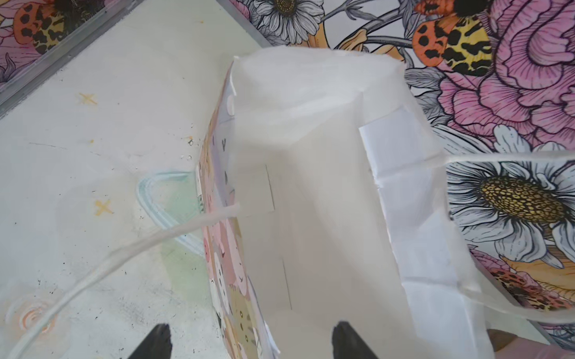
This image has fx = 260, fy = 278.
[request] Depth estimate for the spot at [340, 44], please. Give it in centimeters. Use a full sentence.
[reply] Along the camera's viewing axis, the spot at [340, 44] is 41.7cm out.
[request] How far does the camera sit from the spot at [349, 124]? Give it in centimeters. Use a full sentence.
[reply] In camera coordinates, the spot at [349, 124] has a depth of 22.8cm.
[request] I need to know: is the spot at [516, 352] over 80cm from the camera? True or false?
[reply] False.
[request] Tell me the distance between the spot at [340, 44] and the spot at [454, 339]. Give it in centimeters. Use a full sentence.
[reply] distance from the spot at [340, 44] to the spot at [454, 339] is roughly 37.0cm
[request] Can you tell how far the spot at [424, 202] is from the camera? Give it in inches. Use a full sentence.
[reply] From the viewpoint of this photo, the spot at [424, 202] is 7.3in away.
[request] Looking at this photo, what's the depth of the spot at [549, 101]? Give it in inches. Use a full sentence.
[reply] The estimated depth of the spot at [549, 101] from the camera is 13.3in.
